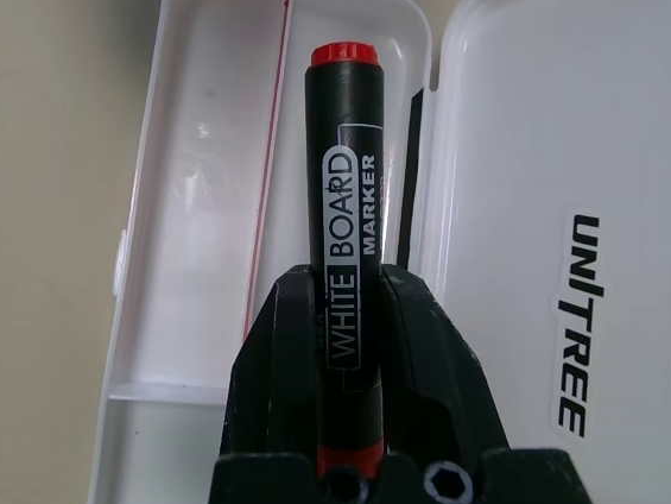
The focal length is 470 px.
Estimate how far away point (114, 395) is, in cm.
13.5
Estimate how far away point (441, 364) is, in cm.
8.2
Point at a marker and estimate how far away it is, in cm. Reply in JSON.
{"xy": [343, 76], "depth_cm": 9.9}
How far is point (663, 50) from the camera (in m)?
0.11
